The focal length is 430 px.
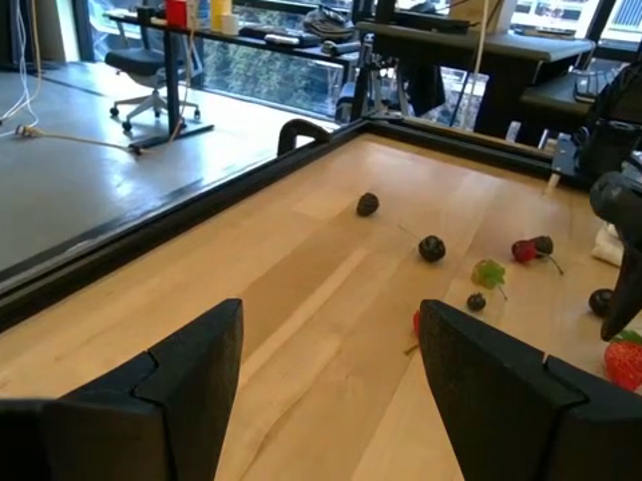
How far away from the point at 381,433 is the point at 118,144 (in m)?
2.877

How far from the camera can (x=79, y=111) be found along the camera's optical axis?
10.172 feet

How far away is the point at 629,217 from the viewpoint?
0.259 metres

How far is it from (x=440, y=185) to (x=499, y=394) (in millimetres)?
548

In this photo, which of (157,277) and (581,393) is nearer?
(581,393)

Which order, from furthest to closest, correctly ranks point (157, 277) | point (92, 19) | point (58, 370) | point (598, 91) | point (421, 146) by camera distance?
1. point (92, 19)
2. point (598, 91)
3. point (421, 146)
4. point (157, 277)
5. point (58, 370)

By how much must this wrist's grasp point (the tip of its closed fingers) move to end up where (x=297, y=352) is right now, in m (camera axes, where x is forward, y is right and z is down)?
(0.189, -0.020, 0.057)

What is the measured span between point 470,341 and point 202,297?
278mm

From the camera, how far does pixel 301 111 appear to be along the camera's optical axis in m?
3.416

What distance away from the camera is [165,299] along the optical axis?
12.67 inches

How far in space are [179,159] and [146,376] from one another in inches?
109.99

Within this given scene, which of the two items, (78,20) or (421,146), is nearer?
(421,146)

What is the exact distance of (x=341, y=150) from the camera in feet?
2.194

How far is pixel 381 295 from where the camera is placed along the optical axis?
0.368 meters

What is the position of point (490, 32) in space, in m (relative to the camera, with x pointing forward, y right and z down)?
(1.044, 0.397, -0.490)

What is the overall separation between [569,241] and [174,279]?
42.9 centimetres

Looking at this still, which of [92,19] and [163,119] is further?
[92,19]

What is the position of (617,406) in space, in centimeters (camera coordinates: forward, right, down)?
(6.1, 4.0, 2.3)

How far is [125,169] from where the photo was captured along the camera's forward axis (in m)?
2.459

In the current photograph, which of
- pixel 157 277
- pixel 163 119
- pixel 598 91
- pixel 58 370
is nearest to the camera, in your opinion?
pixel 58 370

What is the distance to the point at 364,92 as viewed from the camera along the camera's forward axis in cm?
213.0

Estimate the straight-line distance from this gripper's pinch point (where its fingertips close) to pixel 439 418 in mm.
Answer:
194

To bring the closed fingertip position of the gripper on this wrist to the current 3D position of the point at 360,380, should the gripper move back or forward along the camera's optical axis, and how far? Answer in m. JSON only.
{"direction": "forward", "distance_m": 0.176}

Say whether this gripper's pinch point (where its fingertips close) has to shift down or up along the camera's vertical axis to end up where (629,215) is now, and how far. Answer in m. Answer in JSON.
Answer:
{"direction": "up", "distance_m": 0.034}

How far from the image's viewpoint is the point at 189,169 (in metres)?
2.572

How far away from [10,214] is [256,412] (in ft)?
7.187

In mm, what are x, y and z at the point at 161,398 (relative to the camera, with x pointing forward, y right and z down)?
(59, -23, 22)
